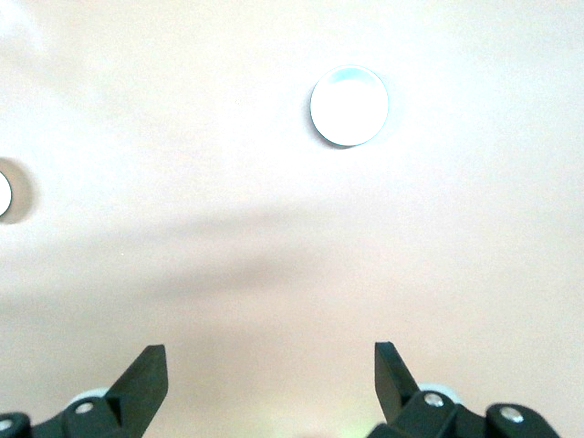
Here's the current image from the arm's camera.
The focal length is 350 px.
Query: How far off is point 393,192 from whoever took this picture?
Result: ~24 inches
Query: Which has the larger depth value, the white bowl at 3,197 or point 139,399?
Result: the white bowl at 3,197
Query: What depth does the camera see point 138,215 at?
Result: ~25 inches
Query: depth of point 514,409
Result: ~4 inches
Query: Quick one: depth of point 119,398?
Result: ~4 inches
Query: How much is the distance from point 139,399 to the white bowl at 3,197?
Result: ~27 inches
